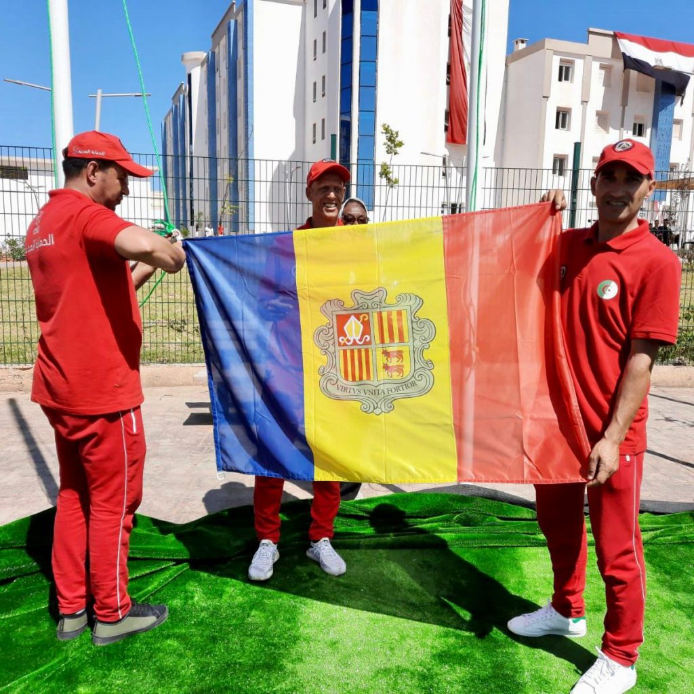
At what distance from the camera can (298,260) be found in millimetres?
3049

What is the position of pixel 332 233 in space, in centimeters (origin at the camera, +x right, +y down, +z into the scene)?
(-7, -55, 300)

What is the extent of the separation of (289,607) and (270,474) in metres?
0.65

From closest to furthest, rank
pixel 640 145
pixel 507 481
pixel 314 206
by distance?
pixel 640 145 → pixel 507 481 → pixel 314 206

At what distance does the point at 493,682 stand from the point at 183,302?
5.88 m

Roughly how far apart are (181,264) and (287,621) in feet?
5.66

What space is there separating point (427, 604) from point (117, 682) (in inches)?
58.0

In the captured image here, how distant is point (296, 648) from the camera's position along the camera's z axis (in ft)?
8.90

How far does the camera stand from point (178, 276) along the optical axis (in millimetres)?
7703

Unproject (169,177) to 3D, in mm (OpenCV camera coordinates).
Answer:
(-2027, -1942, 7082)

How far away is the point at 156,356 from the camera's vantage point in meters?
7.92

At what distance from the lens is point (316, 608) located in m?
3.04

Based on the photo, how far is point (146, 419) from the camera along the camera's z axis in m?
6.23

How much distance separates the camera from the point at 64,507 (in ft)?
8.92

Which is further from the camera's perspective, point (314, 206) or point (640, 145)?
point (314, 206)

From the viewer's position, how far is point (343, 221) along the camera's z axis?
14.7ft

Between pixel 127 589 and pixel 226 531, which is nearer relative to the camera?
pixel 127 589

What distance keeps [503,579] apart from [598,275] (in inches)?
71.6

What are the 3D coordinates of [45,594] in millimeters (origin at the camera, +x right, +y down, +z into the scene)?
(-1486, 1219, 3047)

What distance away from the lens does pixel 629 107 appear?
40.0m

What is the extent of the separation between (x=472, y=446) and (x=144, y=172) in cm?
191

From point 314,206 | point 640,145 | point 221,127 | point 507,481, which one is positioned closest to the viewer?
point 640,145
